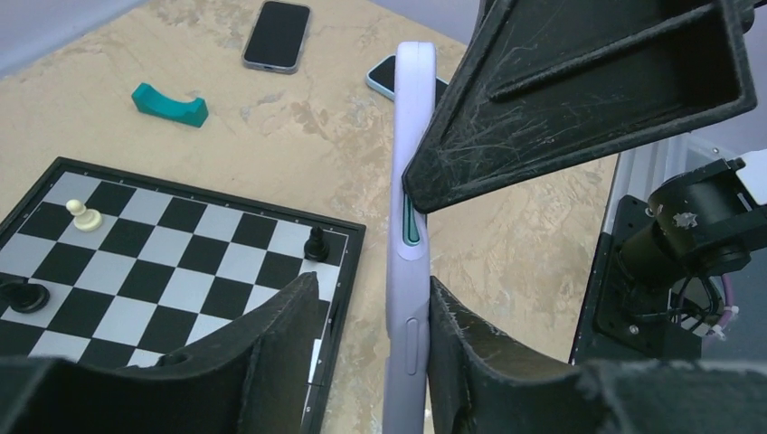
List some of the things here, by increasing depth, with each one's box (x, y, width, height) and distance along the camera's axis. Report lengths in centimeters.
- black chess piece: [0, 281, 50, 33]; 29.8 cm
- black and white chessboard: [0, 158, 365, 267]; 33.8 cm
- white chess pawn: [66, 200, 36, 31]; 34.5 cm
- black chess piece: [304, 227, 25, 35]; 36.4 cm
- teal plastic part: [131, 83, 77, 44]; 44.4 cm
- black smartphone: [365, 54, 83, 52]; 54.0 cm
- black smartphone: [242, 0, 68, 73]; 54.1 cm

